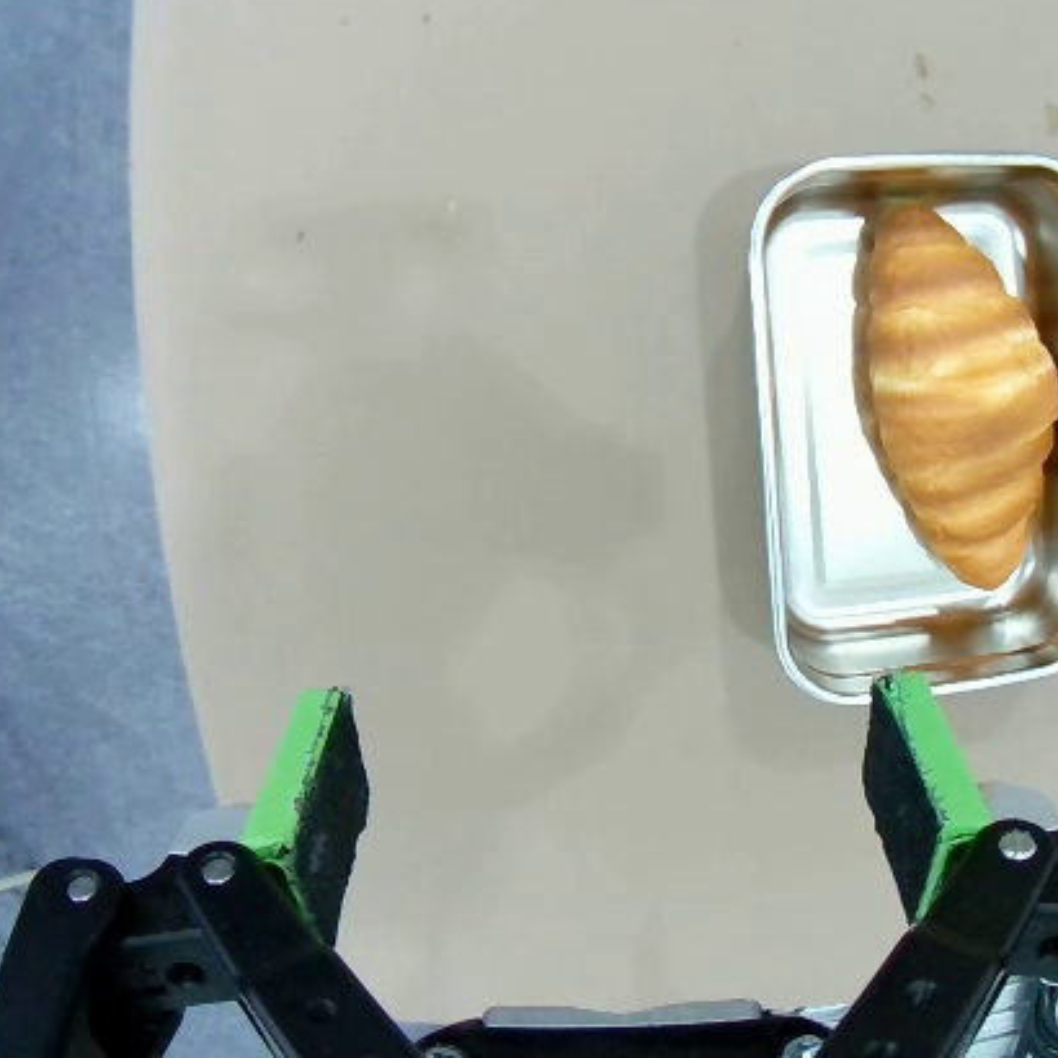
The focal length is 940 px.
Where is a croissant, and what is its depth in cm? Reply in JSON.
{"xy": [953, 362], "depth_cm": 30.4}
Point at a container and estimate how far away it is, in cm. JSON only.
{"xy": [865, 605], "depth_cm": 36.9}
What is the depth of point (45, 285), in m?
1.233
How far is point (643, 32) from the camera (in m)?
0.328
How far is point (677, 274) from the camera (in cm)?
34.5
